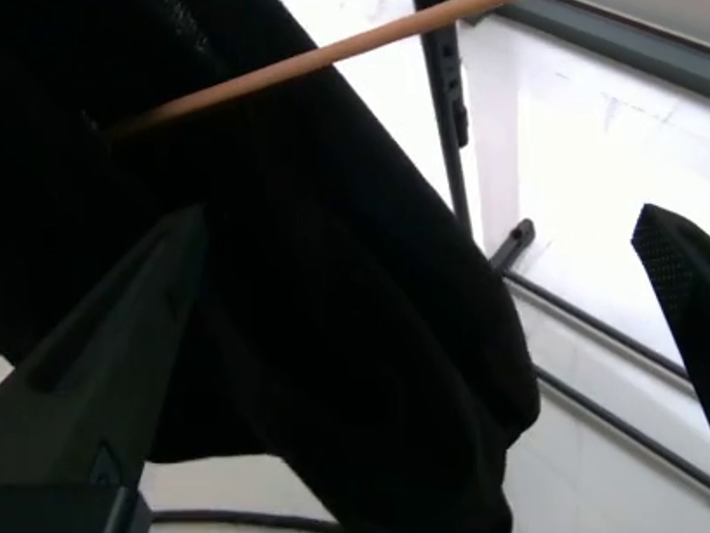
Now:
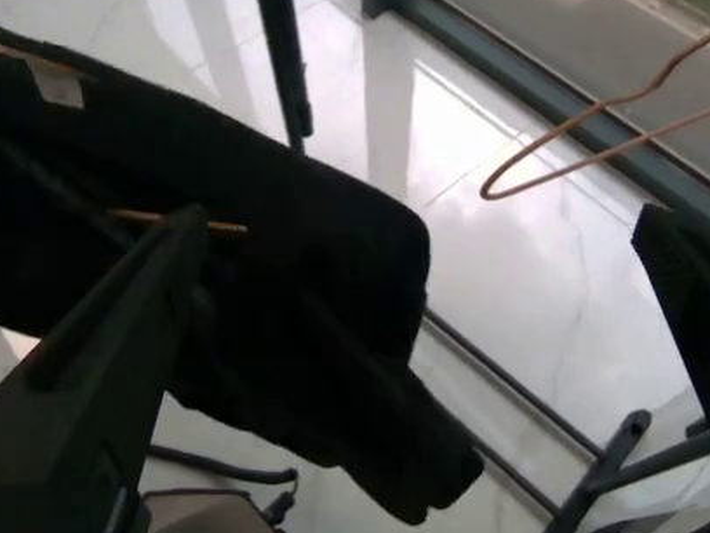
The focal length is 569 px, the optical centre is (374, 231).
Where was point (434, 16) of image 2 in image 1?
[544, 10]
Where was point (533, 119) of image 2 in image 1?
[682, 98]
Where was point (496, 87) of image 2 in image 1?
[630, 72]
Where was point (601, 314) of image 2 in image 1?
out of view
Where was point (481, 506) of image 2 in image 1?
out of view
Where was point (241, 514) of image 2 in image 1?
out of view
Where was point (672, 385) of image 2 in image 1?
out of view
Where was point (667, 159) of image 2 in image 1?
out of view
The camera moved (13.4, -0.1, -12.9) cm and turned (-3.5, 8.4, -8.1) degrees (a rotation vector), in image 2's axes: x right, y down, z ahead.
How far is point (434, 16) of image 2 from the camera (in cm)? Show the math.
In image 1: (544, 10)
Lens distortion: small
Without the rotation = (544, 10) rotated by (3.5, -8.4, 8.1) degrees = (491, -2)
Shift in x = 491 - 434 = 57 px
Pixels from centre = 491 - 374 = 117 px
Depth = (focal length * move right - pixels from centre * move ahead) / shift = (569 * 13.4 - 117 * (-12.9)) / 57 = (7624.6 - (-1509.3)) / 57 = 9133.9 / 57 = 160.2 cm
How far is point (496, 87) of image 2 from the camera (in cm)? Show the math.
In image 1: (630, 72)
Lens distortion: small
Without the rotation = (630, 72) rotated by (3.5, -8.4, 8.1) degrees = (560, 75)
Shift in x = 560 - 496 = 64 px
Pixels from centre = 560 - 374 = 186 px
Depth = (focal length * move right - pixels from centre * move ahead) / shift = (569 * 13.4 - 186 * (-12.9)) / 64 = (7624.6 - (-2399.4)) / 64 = 10024 / 64 = 156.6 cm
